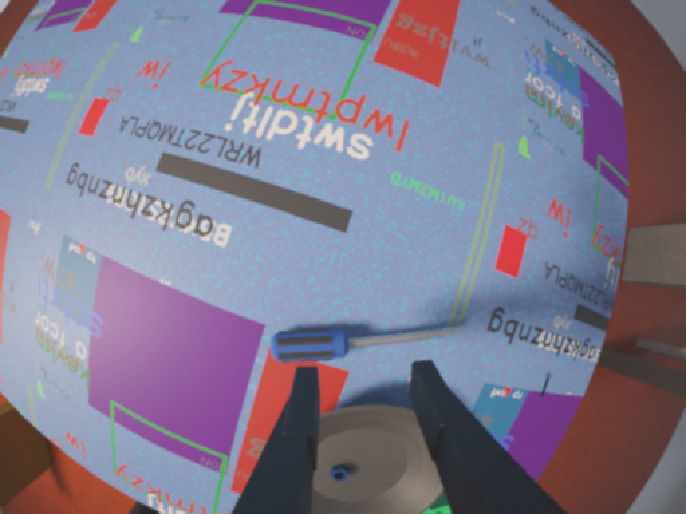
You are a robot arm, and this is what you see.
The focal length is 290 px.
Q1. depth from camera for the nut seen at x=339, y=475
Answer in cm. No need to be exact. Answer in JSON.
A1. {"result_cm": 18}

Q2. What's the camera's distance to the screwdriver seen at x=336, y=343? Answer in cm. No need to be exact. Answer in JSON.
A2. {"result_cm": 16}

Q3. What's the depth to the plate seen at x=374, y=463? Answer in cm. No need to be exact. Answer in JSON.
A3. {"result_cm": 18}

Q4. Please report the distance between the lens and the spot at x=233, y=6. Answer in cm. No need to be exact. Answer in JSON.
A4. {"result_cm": 17}

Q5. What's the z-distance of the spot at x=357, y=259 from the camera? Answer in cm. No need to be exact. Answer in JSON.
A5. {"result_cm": 18}

